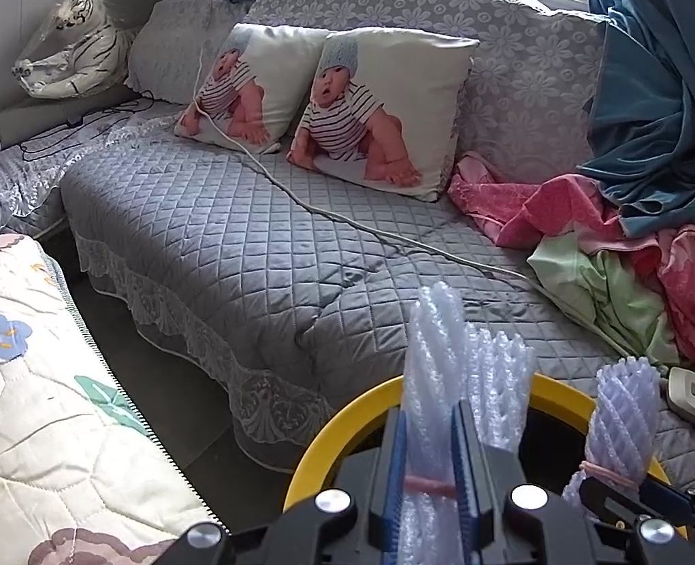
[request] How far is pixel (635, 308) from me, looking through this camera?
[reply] 18.0in
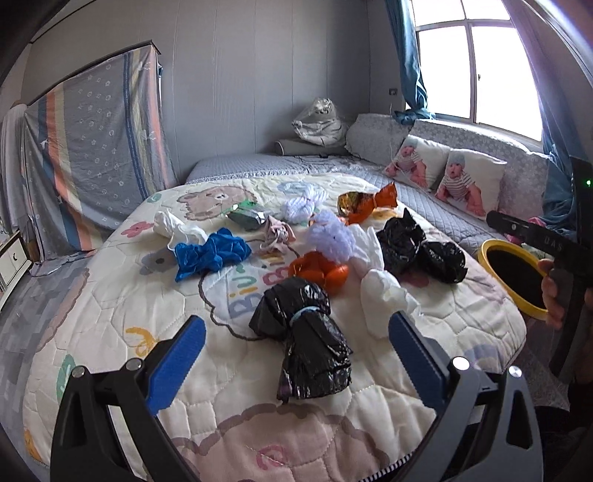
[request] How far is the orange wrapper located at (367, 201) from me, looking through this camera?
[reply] 16.7in
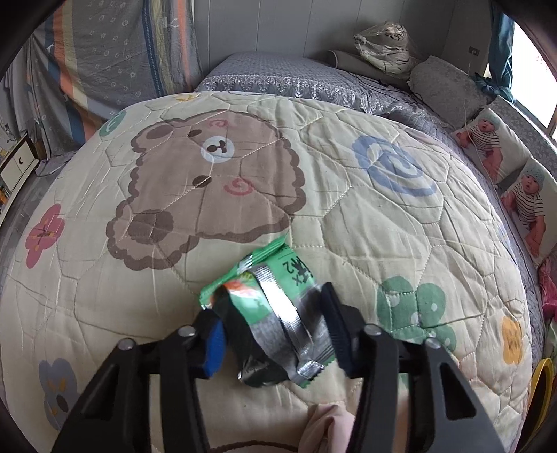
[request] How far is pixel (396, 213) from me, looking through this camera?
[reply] 7.1in
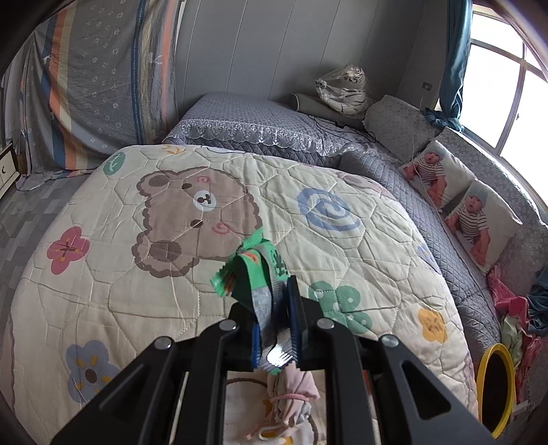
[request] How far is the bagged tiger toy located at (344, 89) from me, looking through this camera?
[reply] 58.4in
